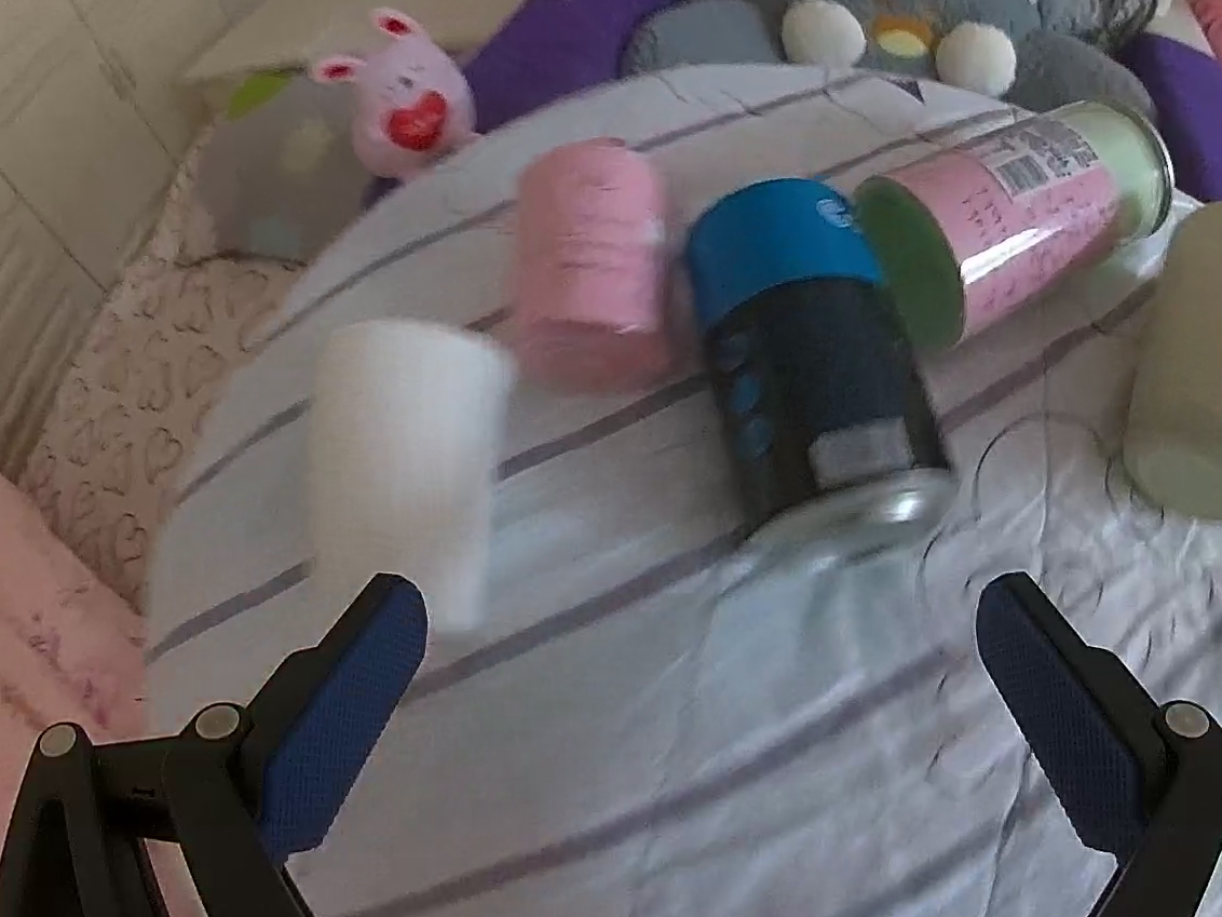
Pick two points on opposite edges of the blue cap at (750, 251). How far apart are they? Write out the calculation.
Physical size ≈ 5.7 cm
Edge pixels: (687, 269), (855, 223)
Size in the image = √((855 - 687)² + (269 - 223)²) = 174 px
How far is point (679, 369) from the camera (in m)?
0.245
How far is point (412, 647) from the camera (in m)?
0.102
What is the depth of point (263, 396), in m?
0.254
